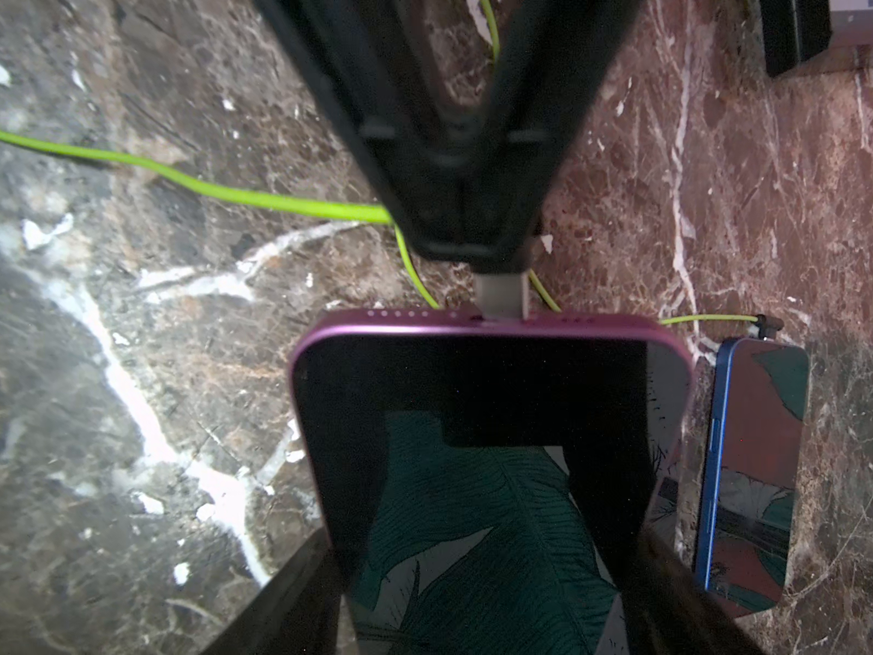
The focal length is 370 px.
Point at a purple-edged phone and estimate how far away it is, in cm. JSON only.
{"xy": [487, 435], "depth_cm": 6.8}
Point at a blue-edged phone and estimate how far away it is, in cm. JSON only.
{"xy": [760, 369], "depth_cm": 20.5}
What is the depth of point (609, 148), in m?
0.169
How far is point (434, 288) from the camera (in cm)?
14.5
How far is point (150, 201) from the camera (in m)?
0.112
